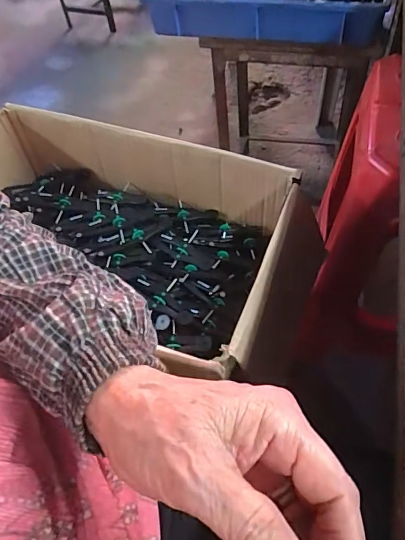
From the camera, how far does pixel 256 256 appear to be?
1.892 ft

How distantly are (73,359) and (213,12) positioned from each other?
73.9cm

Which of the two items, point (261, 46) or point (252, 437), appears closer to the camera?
point (252, 437)

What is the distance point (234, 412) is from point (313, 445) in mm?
35

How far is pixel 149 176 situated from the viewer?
64.0cm

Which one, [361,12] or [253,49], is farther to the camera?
[253,49]

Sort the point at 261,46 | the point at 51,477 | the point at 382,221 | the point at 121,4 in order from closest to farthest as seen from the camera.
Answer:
the point at 51,477
the point at 382,221
the point at 261,46
the point at 121,4

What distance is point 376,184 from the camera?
1.775 ft

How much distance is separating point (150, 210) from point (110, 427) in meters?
0.456

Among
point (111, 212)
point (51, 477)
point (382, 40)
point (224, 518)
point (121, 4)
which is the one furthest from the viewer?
point (121, 4)

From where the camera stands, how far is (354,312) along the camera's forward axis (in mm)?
740

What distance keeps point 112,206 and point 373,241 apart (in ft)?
1.261

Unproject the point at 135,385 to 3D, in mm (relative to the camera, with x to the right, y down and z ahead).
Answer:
(-30, 51, 197)

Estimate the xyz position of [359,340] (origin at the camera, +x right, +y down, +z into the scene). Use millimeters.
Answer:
(279, 124, 764)

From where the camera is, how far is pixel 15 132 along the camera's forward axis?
671 mm

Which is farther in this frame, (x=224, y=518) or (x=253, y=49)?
(x=253, y=49)

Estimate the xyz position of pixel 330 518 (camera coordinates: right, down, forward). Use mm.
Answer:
(51, 97, 174)

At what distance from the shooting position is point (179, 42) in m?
1.653

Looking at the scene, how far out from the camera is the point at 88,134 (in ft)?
2.033

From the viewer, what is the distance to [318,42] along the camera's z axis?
741 mm

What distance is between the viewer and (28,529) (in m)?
0.225

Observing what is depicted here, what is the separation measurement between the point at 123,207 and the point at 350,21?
0.485 meters

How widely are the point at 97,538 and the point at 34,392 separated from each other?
4.09 inches
